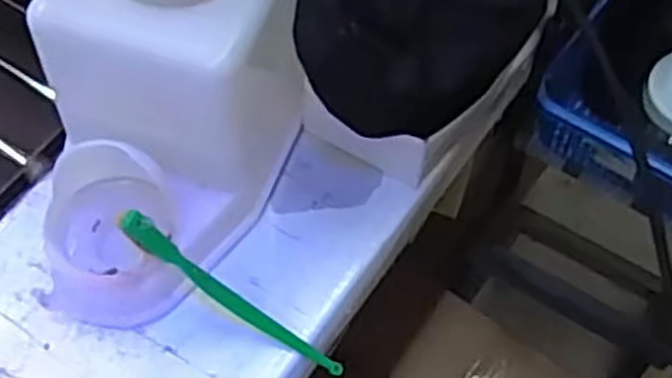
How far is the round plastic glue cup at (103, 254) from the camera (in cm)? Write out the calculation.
Opposite edges: (112, 141), (112, 328)
Actual span ≈ 11.8 cm
Span in the image = 328 - 141 = 187 px
Focal length ≈ 850 px
Distance from the camera = focal length · actual span / span in the image = 850 · 11.8 / 187 = 53.6 cm
